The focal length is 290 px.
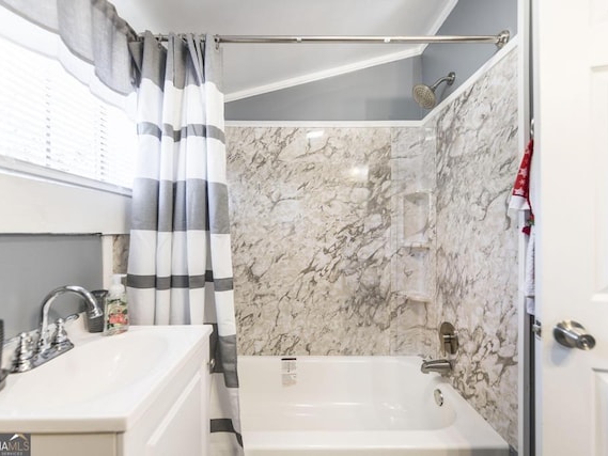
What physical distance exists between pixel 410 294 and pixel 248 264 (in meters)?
1.07

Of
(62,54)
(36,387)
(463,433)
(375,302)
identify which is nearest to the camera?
(36,387)

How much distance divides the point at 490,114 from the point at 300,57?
3.66ft

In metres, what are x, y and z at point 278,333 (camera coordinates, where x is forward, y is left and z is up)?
(1.92, 0.17, -0.71)

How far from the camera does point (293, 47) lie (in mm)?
1633

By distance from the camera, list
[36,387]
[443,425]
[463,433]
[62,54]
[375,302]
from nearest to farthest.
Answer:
[36,387] < [62,54] < [463,433] < [443,425] < [375,302]

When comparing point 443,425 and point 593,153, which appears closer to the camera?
point 593,153

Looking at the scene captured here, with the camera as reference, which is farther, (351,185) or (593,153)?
(351,185)

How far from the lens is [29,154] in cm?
79

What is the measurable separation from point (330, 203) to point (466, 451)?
138 cm

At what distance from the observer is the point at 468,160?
1.38m

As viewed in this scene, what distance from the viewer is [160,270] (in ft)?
3.67

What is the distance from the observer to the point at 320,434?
3.49 ft

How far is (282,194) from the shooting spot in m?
1.93

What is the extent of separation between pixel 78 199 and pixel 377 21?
5.56 feet

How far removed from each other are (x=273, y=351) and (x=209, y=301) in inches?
35.0

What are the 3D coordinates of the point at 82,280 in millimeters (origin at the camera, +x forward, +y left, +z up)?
(991, 762, -180)

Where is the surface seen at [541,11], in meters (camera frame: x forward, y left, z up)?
(0.75, -0.62, 0.57)

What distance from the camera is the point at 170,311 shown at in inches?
45.1

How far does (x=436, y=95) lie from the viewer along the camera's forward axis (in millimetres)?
1705

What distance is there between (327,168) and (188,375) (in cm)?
146

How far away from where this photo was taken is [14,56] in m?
0.74

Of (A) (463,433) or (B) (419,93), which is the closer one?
(A) (463,433)
